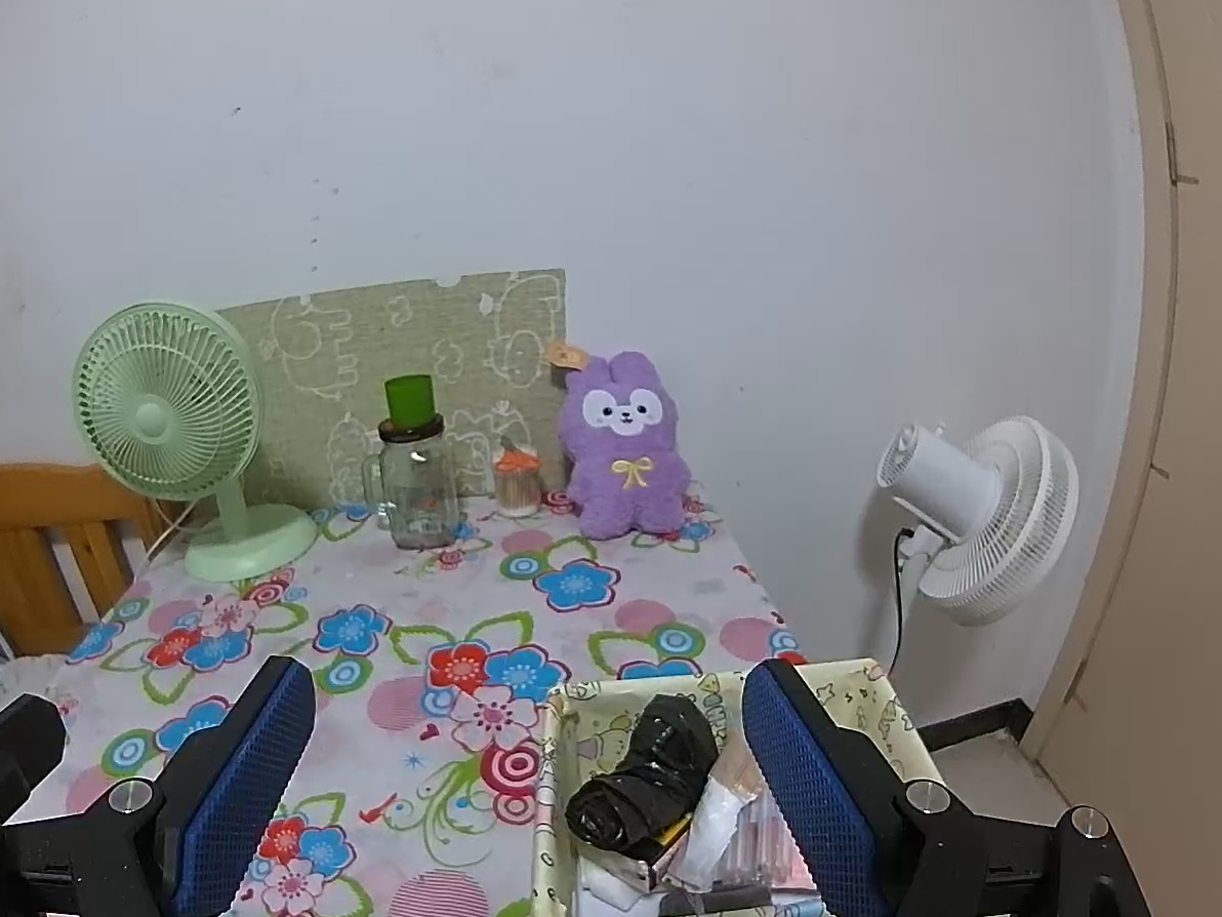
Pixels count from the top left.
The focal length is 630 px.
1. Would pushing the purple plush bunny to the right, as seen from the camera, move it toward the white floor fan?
yes
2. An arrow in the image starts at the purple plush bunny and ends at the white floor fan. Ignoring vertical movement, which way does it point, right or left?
right
